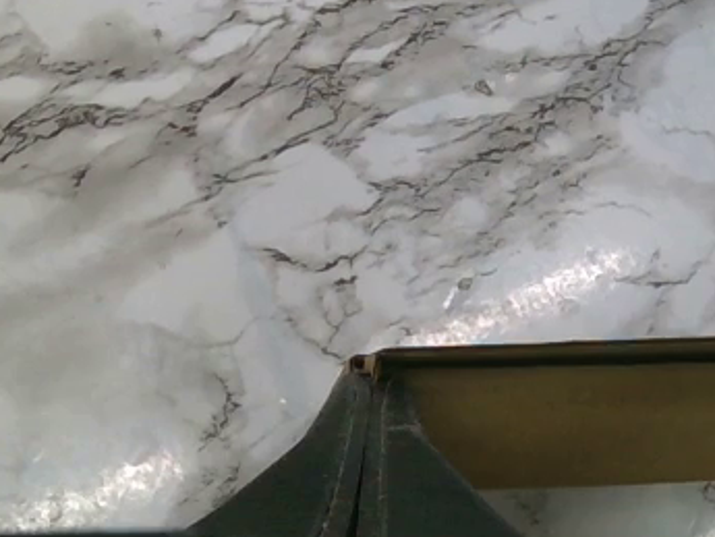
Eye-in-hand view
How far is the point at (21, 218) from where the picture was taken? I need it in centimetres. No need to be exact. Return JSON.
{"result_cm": 24}

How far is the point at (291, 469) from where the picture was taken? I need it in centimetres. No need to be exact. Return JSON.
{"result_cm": 10}

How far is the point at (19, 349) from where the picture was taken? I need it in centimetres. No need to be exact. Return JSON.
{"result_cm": 23}

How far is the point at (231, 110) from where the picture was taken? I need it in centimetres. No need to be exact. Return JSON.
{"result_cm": 26}

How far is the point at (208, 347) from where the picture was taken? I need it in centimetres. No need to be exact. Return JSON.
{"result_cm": 24}

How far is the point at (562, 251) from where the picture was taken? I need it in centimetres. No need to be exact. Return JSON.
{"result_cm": 26}

